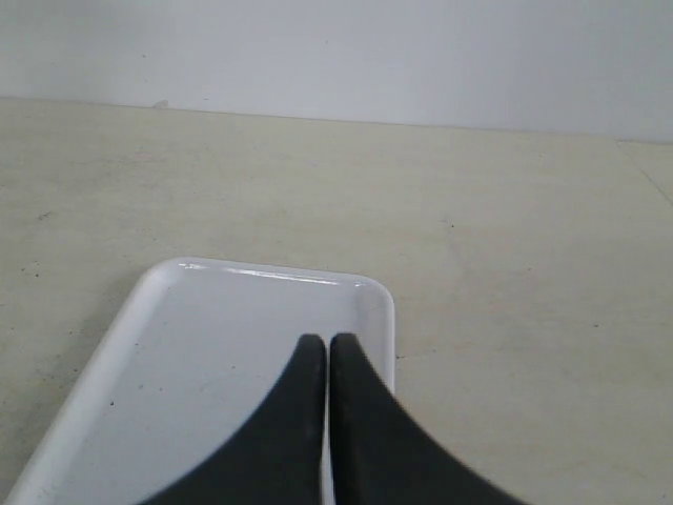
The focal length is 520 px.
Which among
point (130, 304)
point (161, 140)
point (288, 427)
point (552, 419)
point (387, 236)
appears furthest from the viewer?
point (161, 140)

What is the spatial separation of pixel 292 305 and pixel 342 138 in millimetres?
294

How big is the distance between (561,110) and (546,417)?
0.441m

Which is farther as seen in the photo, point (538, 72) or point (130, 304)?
point (538, 72)

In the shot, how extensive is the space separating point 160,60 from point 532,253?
48.1 centimetres

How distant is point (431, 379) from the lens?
1.140ft

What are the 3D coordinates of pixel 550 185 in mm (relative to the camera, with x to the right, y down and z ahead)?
(234, -49, 565)

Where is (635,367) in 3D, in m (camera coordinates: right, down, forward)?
(0.210, 0.096, 0.366)

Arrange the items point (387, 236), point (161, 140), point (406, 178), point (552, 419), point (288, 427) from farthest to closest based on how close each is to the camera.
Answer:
point (161, 140) → point (406, 178) → point (387, 236) → point (552, 419) → point (288, 427)

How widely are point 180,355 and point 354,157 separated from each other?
0.321 m

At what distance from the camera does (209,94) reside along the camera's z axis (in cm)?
65.9

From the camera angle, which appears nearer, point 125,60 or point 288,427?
point 288,427

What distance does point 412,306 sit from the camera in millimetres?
402

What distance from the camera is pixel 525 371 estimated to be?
357 mm

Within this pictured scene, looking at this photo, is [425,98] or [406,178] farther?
[425,98]

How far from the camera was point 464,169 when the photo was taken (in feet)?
1.911

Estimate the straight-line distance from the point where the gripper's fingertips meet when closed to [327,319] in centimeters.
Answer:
26.7

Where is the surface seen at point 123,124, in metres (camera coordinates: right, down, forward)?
(-0.255, -0.128, 0.631)

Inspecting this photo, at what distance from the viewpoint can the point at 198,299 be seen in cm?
39.5

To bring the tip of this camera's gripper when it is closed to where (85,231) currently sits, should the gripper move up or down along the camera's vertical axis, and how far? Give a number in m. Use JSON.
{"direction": "up", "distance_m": 0.031}

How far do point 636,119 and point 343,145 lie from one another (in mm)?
369

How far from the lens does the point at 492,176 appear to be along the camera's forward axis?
57.5cm

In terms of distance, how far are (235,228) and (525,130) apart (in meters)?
0.411

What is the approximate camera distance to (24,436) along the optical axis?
30.1 centimetres

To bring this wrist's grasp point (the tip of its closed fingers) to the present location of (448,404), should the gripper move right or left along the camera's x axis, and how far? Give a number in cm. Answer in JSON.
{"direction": "right", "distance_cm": 7.3}

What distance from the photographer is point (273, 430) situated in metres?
0.077

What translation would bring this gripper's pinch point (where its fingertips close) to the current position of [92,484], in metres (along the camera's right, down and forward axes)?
(-0.129, 0.104, 0.160)
